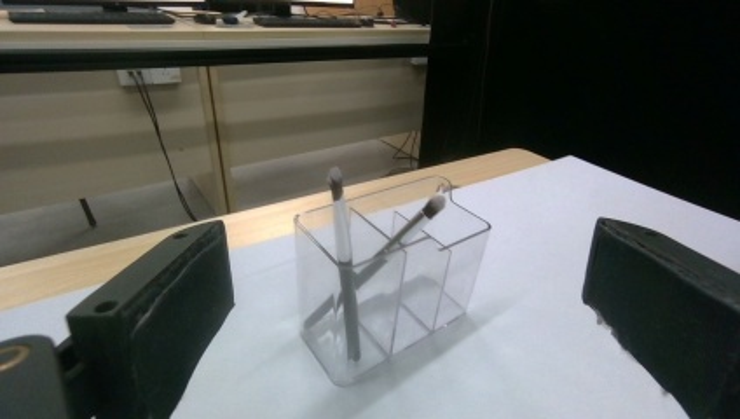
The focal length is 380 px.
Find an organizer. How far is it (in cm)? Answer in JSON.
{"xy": [428, 280], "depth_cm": 24.8}
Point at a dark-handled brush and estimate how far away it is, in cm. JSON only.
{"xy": [346, 288], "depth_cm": 20.3}
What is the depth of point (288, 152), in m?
1.60
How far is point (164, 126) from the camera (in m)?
1.25
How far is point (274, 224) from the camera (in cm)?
44.1
